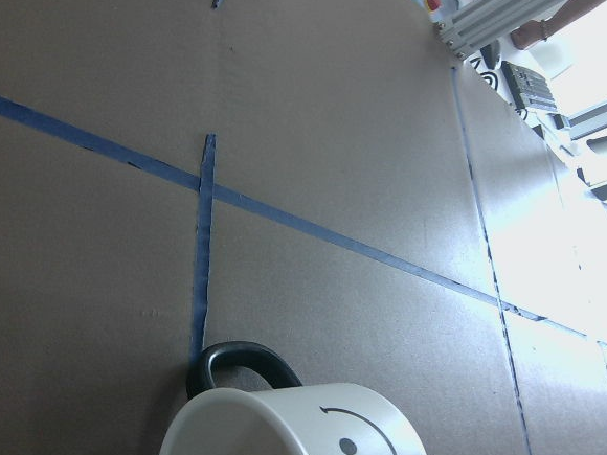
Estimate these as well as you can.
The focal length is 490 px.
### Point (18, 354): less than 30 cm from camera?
Yes

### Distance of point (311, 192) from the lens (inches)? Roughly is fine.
14 in

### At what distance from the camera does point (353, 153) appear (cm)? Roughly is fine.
43 cm

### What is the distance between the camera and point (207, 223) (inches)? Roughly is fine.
11 in

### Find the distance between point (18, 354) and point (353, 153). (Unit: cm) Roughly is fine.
31 cm

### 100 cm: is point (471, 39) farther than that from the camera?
No

